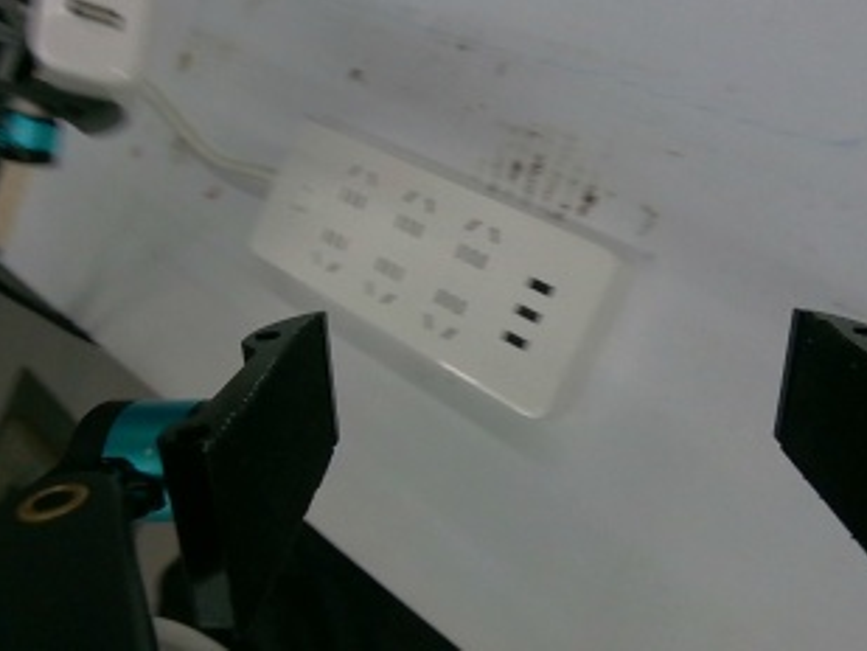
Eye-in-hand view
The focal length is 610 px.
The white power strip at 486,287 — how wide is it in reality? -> 8.3 cm
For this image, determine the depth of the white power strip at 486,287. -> 29.9 cm
